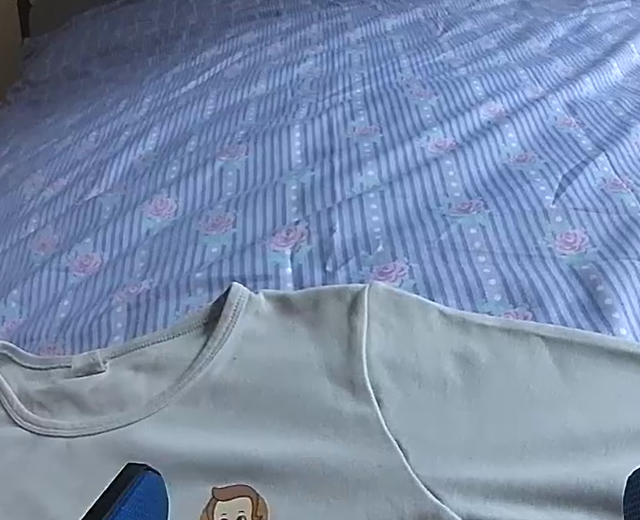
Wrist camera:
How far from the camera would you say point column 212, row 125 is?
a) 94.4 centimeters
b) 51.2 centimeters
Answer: b) 51.2 centimeters
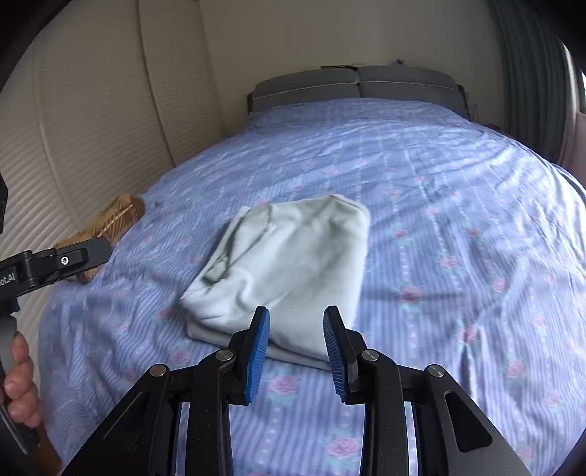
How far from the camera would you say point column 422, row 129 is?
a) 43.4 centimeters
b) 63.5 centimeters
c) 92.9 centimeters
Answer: b) 63.5 centimeters
